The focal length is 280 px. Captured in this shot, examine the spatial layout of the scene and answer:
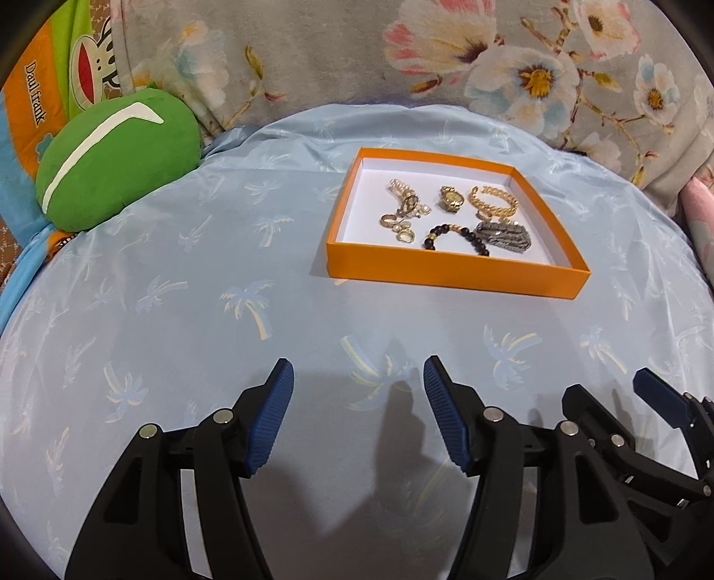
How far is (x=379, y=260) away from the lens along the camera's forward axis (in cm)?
18.0

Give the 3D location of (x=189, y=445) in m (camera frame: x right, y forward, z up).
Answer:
(-0.051, 0.063, -0.048)

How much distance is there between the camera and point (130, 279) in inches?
7.73

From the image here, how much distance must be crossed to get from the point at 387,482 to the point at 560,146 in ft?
1.987

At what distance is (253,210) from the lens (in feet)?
0.874

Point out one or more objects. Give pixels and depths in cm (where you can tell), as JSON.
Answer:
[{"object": "grey floral blanket", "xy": [446, 58]}, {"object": "gold chain bracelet", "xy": [493, 202]}, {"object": "gold watch", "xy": [452, 199], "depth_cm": 25.6}, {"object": "green plush cushion", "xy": [116, 156]}, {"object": "black bead bracelet", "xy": [460, 237]}, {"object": "orange box", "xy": [451, 270], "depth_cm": 17.9}]

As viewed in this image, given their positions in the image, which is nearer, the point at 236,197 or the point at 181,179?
the point at 236,197

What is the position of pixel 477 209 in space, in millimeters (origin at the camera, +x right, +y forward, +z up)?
(131, 269, 87)

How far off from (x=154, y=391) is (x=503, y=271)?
24.3cm

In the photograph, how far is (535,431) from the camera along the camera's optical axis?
0.066m

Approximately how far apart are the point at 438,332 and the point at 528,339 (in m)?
0.065

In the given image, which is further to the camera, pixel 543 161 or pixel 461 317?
pixel 543 161

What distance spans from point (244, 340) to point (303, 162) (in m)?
0.277

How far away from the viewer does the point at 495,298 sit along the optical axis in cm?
18.2

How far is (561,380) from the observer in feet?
0.430

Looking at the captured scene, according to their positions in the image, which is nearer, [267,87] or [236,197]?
[236,197]

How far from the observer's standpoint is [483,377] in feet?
0.456

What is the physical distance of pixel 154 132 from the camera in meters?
0.313
